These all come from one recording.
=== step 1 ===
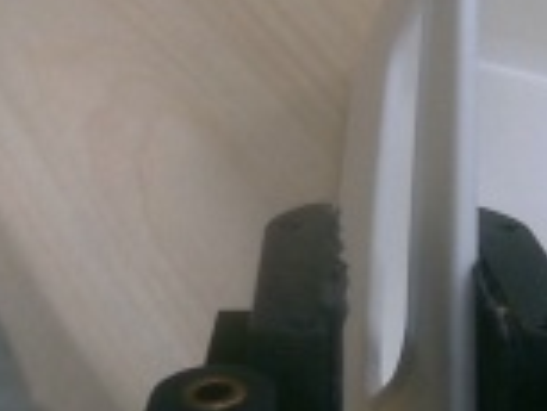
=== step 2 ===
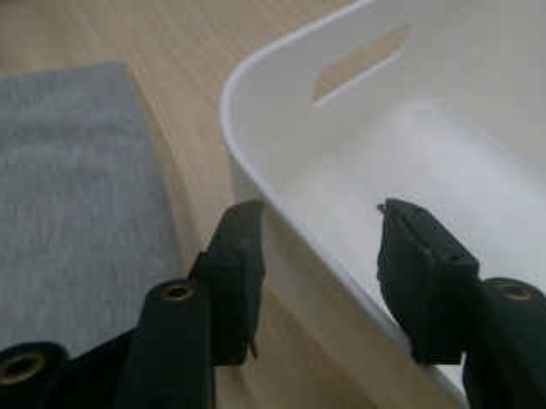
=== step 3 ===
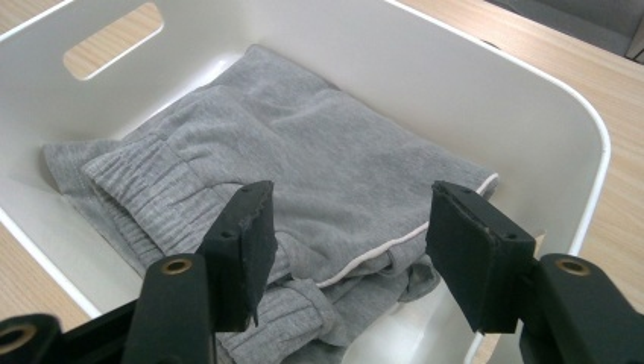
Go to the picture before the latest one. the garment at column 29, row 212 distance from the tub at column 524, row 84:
11 inches
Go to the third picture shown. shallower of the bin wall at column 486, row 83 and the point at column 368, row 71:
the bin wall at column 486, row 83
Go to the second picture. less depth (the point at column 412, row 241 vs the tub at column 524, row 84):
the point at column 412, row 241
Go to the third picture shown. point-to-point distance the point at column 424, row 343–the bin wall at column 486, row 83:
6 inches
